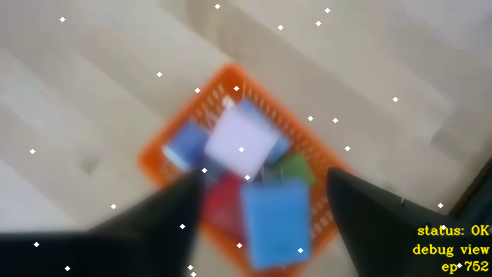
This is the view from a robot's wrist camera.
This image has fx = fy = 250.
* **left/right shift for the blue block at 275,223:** 1 centimetre to the right
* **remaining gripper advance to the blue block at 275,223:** 4 centimetres
